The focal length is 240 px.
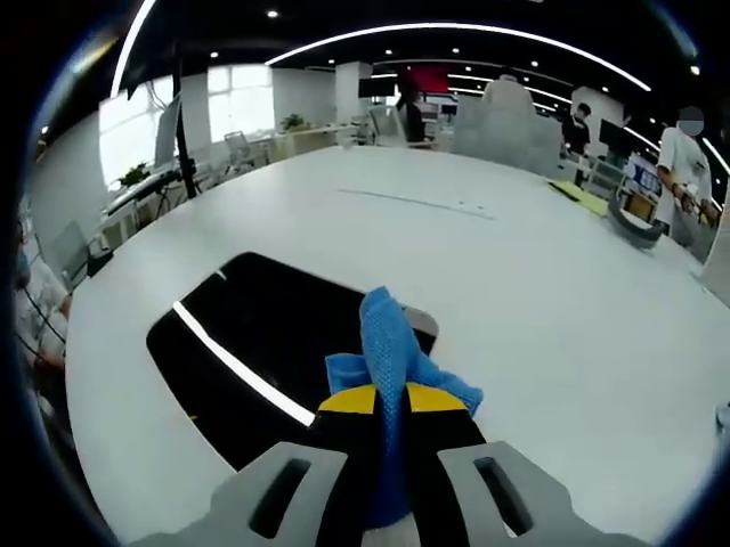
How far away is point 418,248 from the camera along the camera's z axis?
0.836 ft

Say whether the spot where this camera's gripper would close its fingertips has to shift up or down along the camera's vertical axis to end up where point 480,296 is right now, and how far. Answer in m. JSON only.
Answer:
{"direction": "up", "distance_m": 0.041}

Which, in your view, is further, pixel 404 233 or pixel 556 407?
pixel 404 233

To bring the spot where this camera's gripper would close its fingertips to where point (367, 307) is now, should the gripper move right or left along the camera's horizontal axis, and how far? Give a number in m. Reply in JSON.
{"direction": "left", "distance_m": 0.018}

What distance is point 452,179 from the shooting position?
0.493m

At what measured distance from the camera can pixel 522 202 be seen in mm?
405

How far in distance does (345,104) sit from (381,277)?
644.1cm

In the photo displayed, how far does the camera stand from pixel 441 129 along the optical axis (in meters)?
2.406

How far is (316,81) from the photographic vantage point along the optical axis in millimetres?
4500

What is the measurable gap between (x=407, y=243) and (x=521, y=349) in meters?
0.163

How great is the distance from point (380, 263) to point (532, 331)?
15.2cm

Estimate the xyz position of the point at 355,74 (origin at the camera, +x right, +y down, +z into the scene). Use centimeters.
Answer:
(-60.1, -505.2, 427.4)

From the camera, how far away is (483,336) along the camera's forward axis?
0.161 metres

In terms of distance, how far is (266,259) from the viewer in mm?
233

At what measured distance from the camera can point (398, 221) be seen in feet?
1.009

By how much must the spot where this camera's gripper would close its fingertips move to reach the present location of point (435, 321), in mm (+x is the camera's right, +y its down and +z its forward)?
(28, -26, 39)

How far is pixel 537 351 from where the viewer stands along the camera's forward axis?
0.479 ft

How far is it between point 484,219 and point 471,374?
25.6 centimetres

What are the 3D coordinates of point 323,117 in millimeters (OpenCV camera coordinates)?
(-1495, -4311, 5201)

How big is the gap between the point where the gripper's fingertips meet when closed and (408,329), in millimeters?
28

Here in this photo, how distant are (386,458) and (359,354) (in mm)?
76

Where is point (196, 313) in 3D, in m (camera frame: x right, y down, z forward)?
(-0.165, 0.030, 0.170)

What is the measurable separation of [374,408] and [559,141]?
1.098 m

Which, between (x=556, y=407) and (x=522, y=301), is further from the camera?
(x=522, y=301)

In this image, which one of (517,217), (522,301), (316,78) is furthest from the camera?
(316,78)

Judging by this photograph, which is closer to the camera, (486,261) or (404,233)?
(486,261)

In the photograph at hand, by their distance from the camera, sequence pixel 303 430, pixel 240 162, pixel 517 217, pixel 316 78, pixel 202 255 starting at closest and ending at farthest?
pixel 303 430, pixel 202 255, pixel 517 217, pixel 240 162, pixel 316 78
